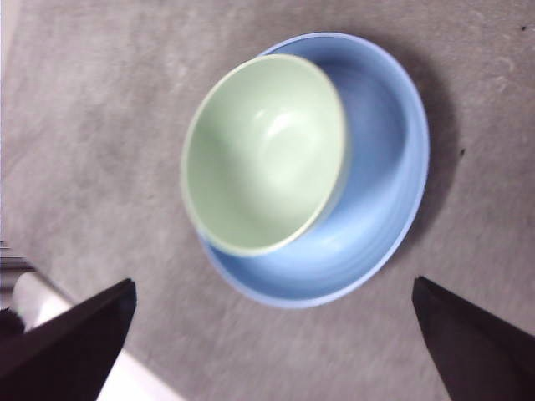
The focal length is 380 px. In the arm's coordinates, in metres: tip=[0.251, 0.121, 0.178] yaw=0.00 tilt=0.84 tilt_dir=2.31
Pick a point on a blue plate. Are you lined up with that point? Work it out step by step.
Blue plate: at (328, 262)
Going straight down, the gripper lands at: (417, 287)
Error right in the image ~ -0.059 m
Error up in the image ~ 0.016 m
Image right, in the arm's axes = (cos(yaw), sin(yaw)) = (cos(0.00), sin(0.00)) = (1.000, 0.000)
Image up, in the arm's axes = (-sin(yaw), cos(yaw)) = (0.000, 1.000)
Move = error right * image right + error up * image up = -0.059 * (1.000, 0.000) + 0.016 * (0.000, 1.000) = (-0.059, 0.016) m
New position = tip + move = (0.251, 0.121) + (-0.059, 0.016) = (0.192, 0.137) m
Distance to move = sqrt((-0.059)**2 + 0.016**2) = 0.061 m
Lined up (within 0.02 m)? 0.061 >= 0.02, so no
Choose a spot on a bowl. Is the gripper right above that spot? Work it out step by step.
Bowl: at (264, 156)
Going straight down, the gripper lands at: (417, 287)
Error right in the image ~ -0.115 m
Error up in the image ~ 0.106 m
Image right, in the arm's axes = (cos(yaw), sin(yaw)) = (cos(0.00), sin(0.00)) = (1.000, 0.000)
Image up, in the arm's axes = (-sin(yaw), cos(yaw)) = (0.000, 1.000)
Move = error right * image right + error up * image up = -0.115 * (1.000, 0.000) + 0.106 * (0.000, 1.000) = (-0.115, 0.106) m
New position = tip + move = (0.251, 0.121) + (-0.115, 0.106) = (0.136, 0.227) m
Distance to move = sqrt((-0.115)**2 + 0.106**2) = 0.156 m
Lined up (within 0.02 m)? 0.156 >= 0.02, so no
